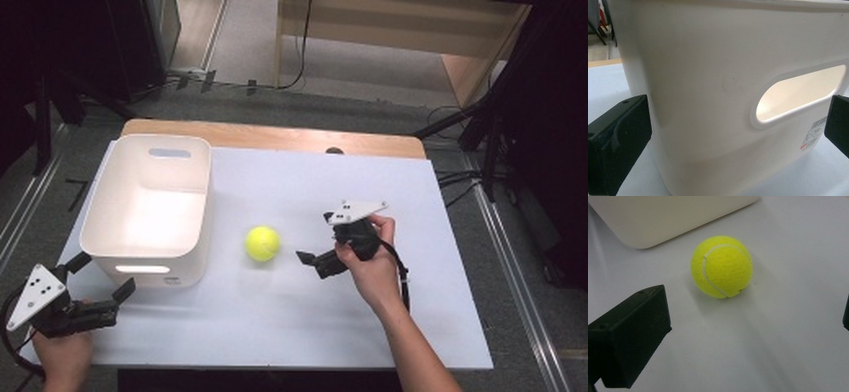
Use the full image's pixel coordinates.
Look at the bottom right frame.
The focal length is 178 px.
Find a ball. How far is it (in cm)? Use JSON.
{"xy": [722, 266], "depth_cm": 16.5}
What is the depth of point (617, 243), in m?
0.27
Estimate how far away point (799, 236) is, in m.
0.27
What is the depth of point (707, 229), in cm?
28.1
